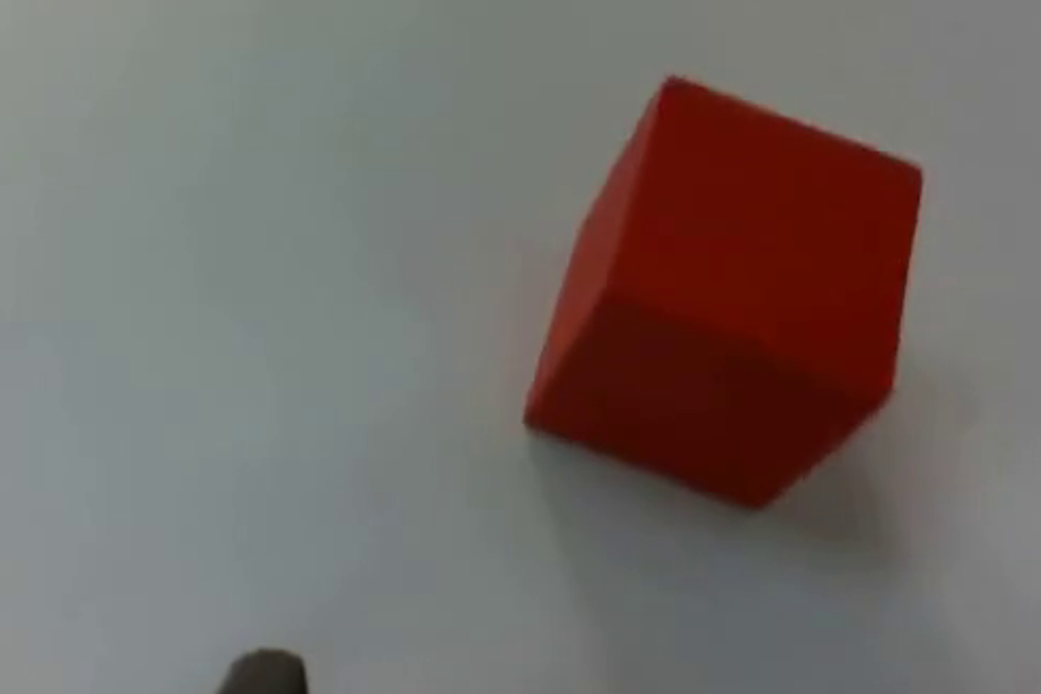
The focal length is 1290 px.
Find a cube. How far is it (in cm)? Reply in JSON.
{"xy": [731, 292], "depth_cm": 19.8}
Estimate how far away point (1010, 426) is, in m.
0.261
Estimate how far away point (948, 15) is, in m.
0.308
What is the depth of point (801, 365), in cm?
19.5
